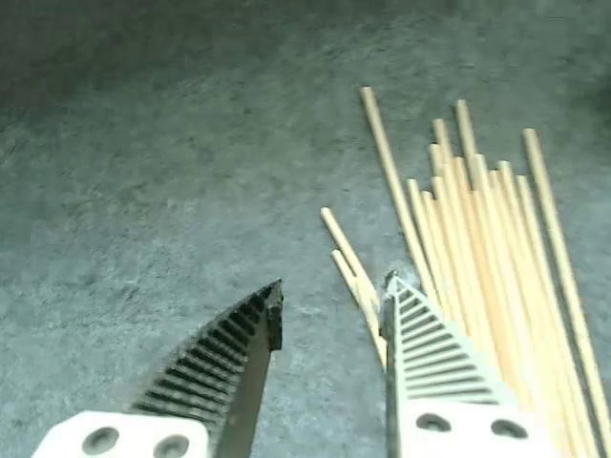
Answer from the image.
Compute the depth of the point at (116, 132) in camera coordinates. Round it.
0.33 m.
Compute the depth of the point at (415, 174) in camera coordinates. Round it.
0.27 m.
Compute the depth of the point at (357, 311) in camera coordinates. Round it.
0.26 m.
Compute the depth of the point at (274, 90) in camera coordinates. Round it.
0.30 m.
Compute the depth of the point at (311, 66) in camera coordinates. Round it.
0.30 m.
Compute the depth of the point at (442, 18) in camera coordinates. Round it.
0.29 m.
